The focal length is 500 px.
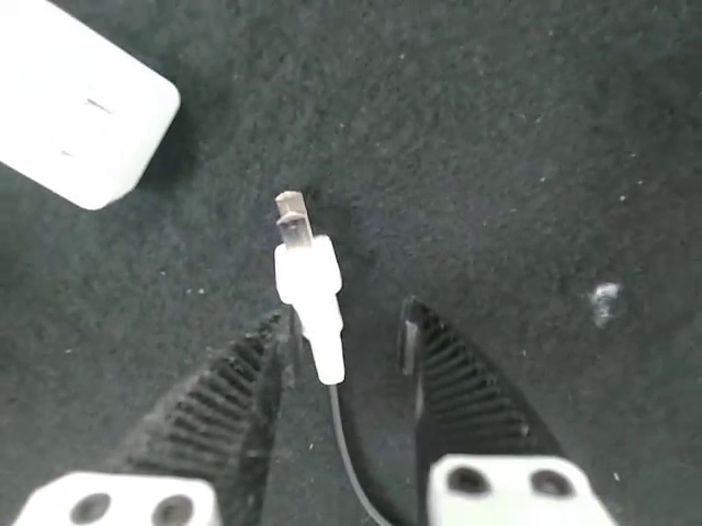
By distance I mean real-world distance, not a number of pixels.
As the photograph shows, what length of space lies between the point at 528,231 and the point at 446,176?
0.03 metres

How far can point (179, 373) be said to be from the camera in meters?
0.14

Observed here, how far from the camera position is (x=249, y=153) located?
0.390 ft

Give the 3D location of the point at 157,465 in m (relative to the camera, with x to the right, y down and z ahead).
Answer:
(-0.030, 0.034, 0.080)

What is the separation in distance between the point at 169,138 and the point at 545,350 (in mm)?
114

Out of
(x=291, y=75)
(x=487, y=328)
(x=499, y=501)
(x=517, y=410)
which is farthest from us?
(x=487, y=328)

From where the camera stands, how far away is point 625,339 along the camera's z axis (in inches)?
5.55

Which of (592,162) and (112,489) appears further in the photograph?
(592,162)

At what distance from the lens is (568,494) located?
0.243ft

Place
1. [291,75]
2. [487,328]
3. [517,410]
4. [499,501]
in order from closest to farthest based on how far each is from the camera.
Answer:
[499,501], [517,410], [291,75], [487,328]

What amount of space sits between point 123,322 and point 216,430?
59 millimetres

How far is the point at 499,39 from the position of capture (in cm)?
11.3

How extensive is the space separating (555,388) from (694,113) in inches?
3.18

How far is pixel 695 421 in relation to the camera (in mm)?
152

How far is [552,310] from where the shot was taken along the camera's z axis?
0.14m

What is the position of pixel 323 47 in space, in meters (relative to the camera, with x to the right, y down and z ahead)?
(-0.005, -0.047, 0.112)

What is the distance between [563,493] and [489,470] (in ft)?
0.04

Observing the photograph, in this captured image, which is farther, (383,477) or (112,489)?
(383,477)

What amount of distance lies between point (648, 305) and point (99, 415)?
6.17 inches

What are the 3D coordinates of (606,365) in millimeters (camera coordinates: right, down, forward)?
(75, 31, 144)

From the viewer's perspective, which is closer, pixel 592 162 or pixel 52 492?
pixel 52 492

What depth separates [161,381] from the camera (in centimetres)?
13.9

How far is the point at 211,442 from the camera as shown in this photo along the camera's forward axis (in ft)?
0.28
